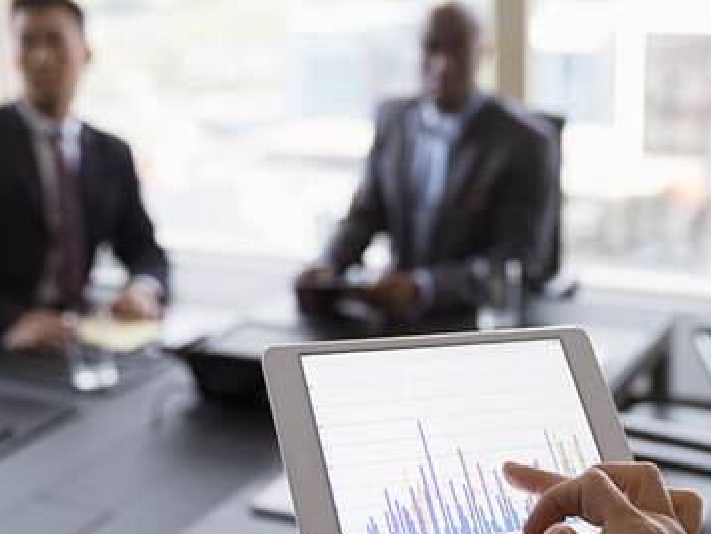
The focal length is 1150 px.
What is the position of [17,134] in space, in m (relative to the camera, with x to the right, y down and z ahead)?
(-0.89, -0.35, 3.08)

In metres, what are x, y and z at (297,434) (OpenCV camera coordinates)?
(-0.05, 0.15, 1.01)

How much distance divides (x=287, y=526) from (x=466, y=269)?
3.81ft

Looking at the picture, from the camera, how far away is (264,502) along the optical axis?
1.67 m

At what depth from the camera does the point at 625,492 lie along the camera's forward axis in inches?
36.7

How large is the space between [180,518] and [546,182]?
1.56 meters

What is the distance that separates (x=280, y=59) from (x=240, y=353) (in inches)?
89.8

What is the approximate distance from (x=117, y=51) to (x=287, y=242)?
0.97 m

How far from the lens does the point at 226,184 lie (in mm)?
4412

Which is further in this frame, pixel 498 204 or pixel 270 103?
pixel 270 103

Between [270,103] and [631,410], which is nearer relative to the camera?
[631,410]

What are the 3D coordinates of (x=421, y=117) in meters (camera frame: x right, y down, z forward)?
(0.18, -0.41, 3.13)

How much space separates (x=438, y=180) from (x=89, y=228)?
957 mm

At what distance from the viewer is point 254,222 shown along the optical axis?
442 cm

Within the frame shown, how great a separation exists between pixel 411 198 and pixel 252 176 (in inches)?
53.3

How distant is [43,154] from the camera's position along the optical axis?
3.09 m

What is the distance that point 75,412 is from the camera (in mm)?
2084

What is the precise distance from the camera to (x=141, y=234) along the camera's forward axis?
10.6 ft

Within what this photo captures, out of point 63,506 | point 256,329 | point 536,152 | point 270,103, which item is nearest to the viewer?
point 63,506

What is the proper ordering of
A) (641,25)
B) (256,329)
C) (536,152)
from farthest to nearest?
1. (641,25)
2. (536,152)
3. (256,329)

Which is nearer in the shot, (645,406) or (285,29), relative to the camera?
(645,406)

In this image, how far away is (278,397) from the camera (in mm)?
1027

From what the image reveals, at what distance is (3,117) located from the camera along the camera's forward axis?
3.08m
